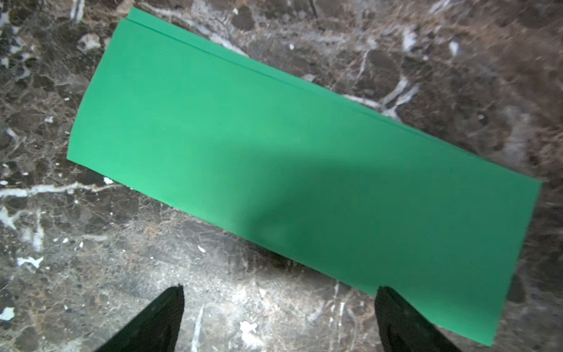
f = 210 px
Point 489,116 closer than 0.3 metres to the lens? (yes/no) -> Yes.
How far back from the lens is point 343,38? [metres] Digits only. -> 0.146
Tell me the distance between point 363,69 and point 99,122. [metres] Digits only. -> 0.187
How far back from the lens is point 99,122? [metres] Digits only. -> 0.143
